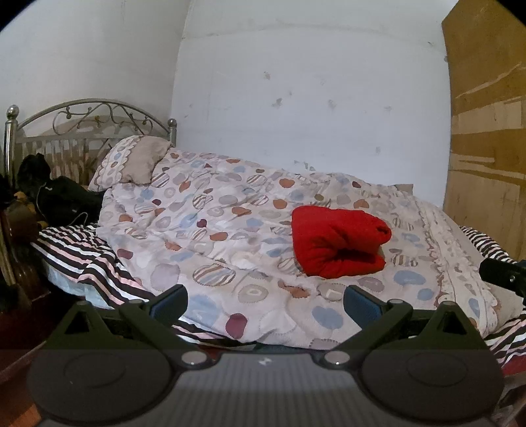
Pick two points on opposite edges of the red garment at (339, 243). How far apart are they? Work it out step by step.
Real size ~ 17.4 cm
Edges: (292, 239), (380, 248)
Size in the image = sqrt((380 - 292)**2 + (248 - 239)**2) = 88 px
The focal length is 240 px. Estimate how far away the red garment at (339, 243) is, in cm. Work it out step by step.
Distance from the camera = focal length * real size / size in the image = 240 * 17.4 / 88 = 47.5 cm
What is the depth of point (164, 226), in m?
0.73
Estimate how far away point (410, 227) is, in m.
0.74
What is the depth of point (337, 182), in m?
0.97
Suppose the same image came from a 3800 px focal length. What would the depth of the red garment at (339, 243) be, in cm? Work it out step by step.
Distance from the camera = focal length * real size / size in the image = 3800 * 17.4 / 88 = 751.4 cm
